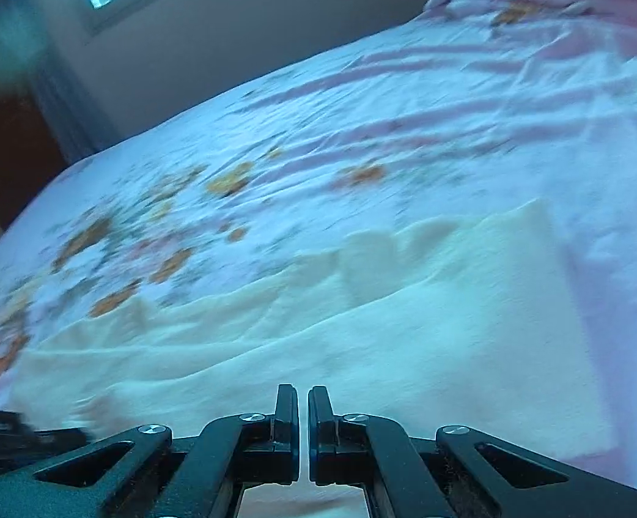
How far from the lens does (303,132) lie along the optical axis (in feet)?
1.87

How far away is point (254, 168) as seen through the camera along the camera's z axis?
54.3 cm

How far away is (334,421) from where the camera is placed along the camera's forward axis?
3.95 inches

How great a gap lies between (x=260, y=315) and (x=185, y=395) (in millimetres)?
78

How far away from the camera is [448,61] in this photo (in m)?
0.59

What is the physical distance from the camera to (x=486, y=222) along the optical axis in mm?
278

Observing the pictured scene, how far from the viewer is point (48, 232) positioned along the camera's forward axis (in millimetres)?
798

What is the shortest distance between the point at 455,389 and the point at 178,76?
73.31 inches

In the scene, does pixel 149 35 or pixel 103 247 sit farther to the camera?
pixel 149 35

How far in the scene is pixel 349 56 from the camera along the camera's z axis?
84.0cm

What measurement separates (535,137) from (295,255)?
227 mm

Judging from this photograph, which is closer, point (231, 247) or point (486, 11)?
point (231, 247)

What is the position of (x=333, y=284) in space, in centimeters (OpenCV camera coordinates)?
(1.0, 1.7, 30.5)

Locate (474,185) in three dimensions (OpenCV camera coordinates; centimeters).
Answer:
(11.8, -5.7, 33.0)

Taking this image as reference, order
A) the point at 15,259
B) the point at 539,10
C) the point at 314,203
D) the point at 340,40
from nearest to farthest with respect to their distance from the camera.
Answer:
the point at 314,203
the point at 539,10
the point at 15,259
the point at 340,40

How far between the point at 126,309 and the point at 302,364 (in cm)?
19.9

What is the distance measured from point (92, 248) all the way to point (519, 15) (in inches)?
27.79

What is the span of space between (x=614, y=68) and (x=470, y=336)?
0.39m

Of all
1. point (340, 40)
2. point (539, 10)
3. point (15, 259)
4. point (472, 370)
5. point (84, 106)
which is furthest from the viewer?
point (84, 106)

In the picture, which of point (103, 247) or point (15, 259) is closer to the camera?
point (103, 247)

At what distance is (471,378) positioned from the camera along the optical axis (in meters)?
0.20

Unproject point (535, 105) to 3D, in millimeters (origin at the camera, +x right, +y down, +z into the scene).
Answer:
(210, -151, 391)

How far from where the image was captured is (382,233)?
0.32 metres
